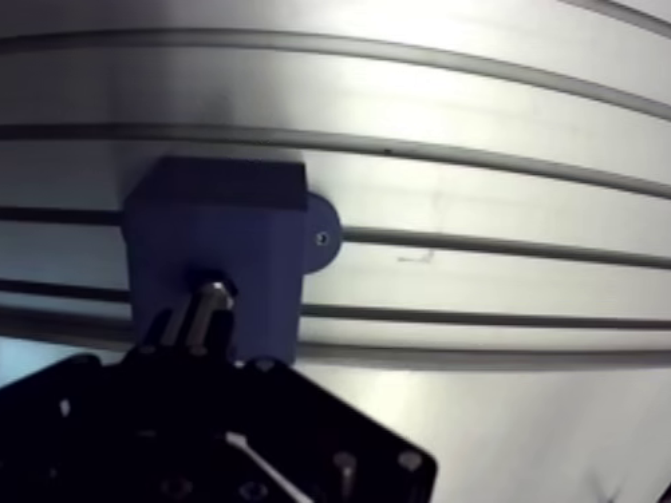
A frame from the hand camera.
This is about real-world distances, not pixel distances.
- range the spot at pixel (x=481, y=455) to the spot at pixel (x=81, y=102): 14 in
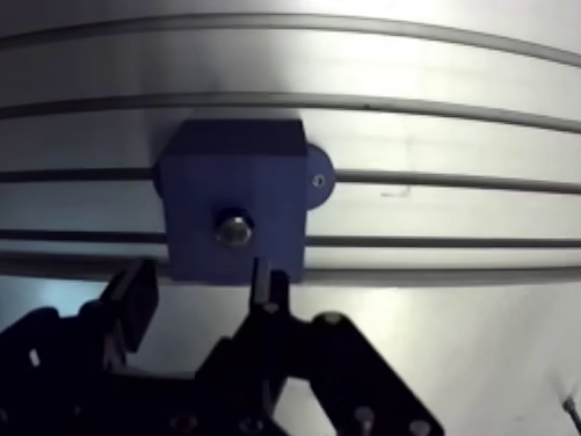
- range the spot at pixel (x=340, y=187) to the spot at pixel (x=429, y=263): 4 in
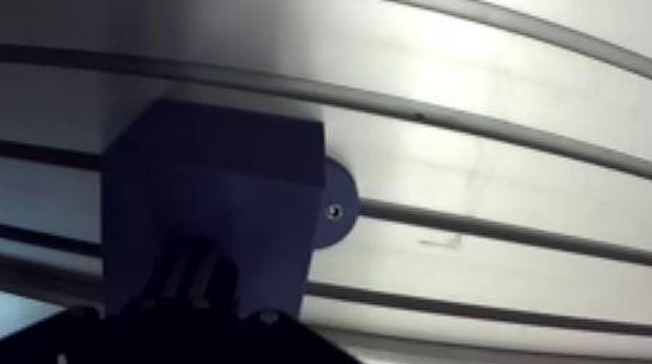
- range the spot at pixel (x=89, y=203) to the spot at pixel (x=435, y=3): 7 in
